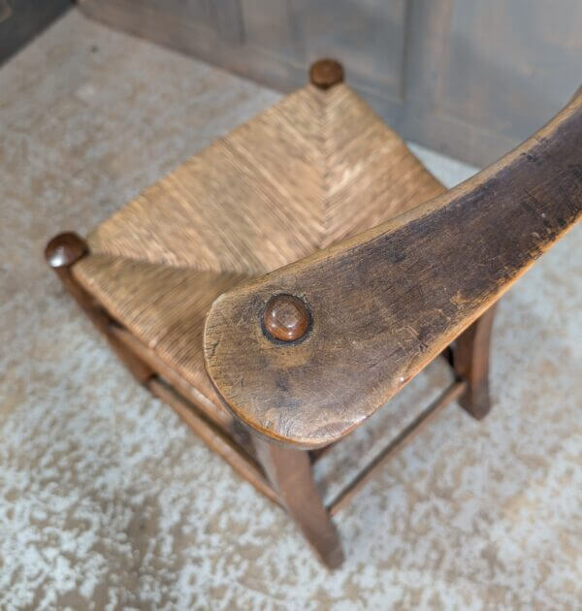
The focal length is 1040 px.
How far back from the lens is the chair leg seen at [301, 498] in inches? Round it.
44
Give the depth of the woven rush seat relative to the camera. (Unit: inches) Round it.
47
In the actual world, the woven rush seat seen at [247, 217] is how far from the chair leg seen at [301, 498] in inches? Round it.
13
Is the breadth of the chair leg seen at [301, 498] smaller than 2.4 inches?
yes
